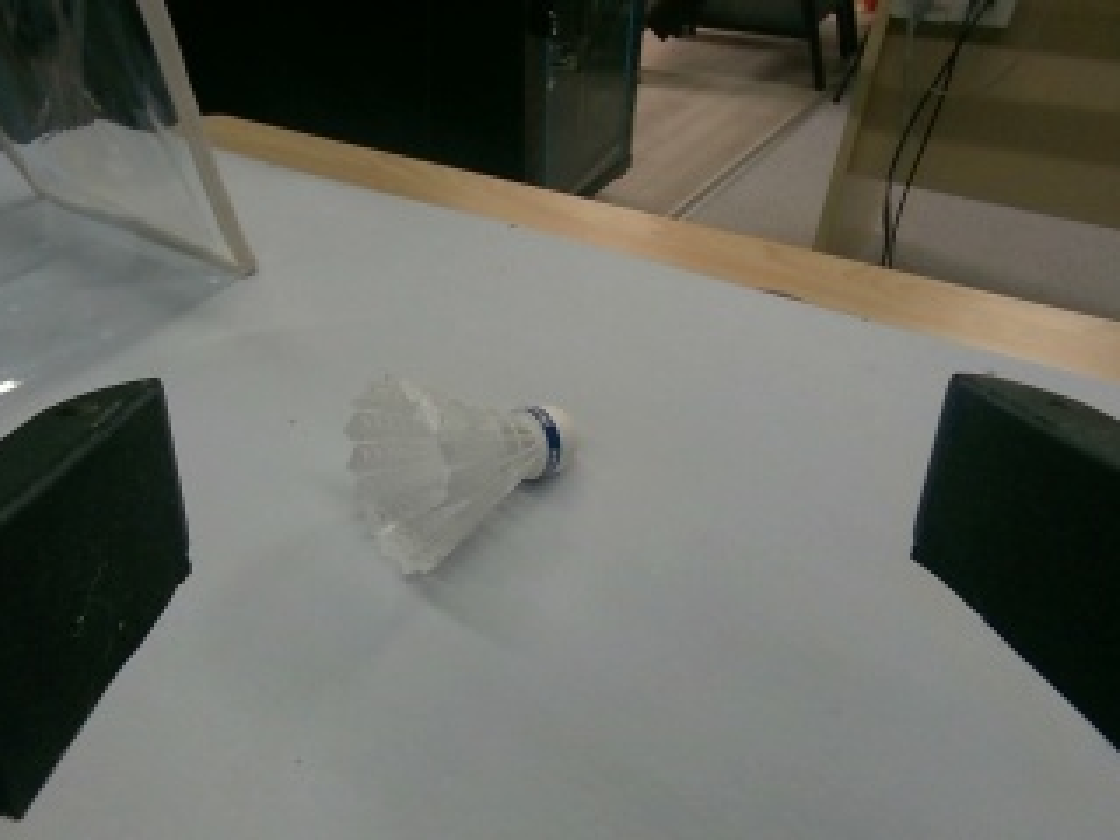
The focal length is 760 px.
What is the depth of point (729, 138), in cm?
252.8
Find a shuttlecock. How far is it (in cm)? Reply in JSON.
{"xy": [453, 460], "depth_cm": 23.2}
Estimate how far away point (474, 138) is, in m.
1.56
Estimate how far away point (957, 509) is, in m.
0.09
